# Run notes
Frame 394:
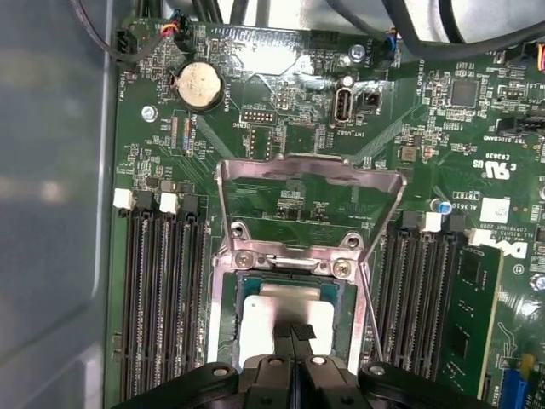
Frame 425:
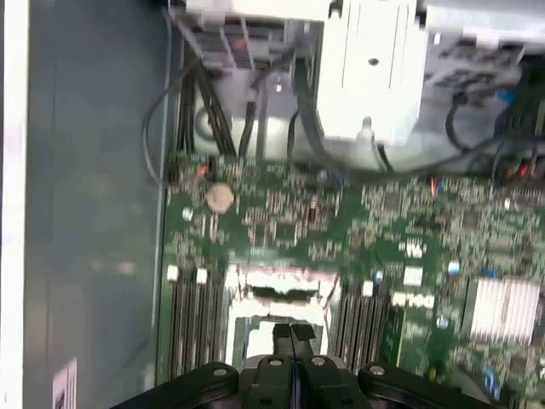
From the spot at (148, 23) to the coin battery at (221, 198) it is 12 centimetres.
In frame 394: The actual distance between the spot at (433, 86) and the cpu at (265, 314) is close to 13 centimetres.
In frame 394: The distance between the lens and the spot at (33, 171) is 12 centimetres.
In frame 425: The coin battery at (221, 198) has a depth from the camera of 24 centimetres.
